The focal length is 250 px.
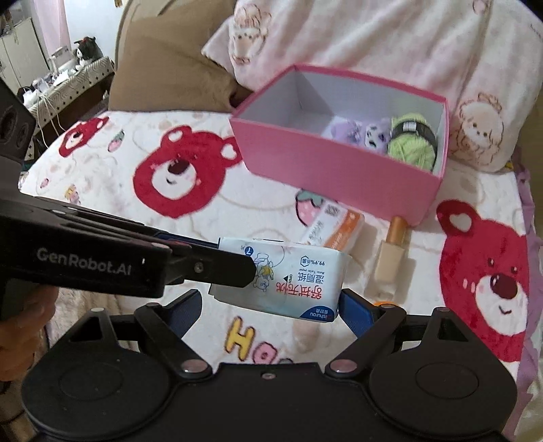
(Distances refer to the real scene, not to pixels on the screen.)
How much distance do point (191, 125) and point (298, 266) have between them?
0.510 metres

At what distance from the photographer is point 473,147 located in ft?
1.002

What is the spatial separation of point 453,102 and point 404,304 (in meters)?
0.338

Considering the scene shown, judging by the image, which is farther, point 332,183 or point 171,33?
point 171,33

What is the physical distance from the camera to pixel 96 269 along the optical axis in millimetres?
68

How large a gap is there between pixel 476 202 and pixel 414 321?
1.183ft

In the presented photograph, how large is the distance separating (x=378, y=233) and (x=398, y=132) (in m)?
0.160

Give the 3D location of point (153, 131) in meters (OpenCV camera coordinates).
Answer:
(-0.288, -0.263, 0.554)

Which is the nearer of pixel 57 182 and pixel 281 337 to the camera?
pixel 281 337

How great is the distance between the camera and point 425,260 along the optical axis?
0.906 feet

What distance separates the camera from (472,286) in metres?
0.239

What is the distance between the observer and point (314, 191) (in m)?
0.364

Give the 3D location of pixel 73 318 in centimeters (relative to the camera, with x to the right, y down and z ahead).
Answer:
(-22.9, 9.6, 22.0)

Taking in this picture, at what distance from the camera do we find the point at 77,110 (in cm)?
102.6

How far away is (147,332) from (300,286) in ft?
0.276

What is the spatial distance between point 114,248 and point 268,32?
49.8 centimetres

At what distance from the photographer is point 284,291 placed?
0.442 feet

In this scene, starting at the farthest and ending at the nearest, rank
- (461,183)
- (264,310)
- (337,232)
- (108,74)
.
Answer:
(108,74) → (461,183) → (337,232) → (264,310)

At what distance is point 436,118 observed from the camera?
321 millimetres

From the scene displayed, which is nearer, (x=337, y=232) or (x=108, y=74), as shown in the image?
(x=337, y=232)

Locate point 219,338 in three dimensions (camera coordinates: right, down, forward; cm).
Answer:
(-5.7, 11.9, 27.3)

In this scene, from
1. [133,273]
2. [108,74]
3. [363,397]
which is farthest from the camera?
[108,74]

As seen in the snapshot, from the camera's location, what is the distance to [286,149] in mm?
315
